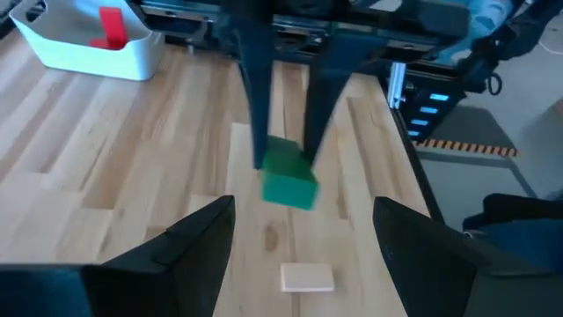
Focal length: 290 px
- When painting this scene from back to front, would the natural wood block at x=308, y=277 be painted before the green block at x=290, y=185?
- Yes
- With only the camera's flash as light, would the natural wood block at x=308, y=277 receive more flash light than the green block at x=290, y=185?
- No
